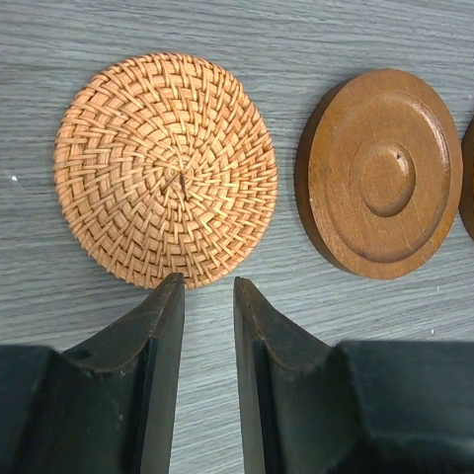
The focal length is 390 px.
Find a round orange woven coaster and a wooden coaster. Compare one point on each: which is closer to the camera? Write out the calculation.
Round orange woven coaster: at (167, 175), depth ≈ 16.0 cm
Wooden coaster: at (380, 163), depth ≈ 20.4 cm
Comparison: 16.0 < 20.4
Closer: round orange woven coaster
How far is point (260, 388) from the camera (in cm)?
6.9
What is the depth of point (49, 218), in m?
0.151
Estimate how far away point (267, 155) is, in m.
0.178
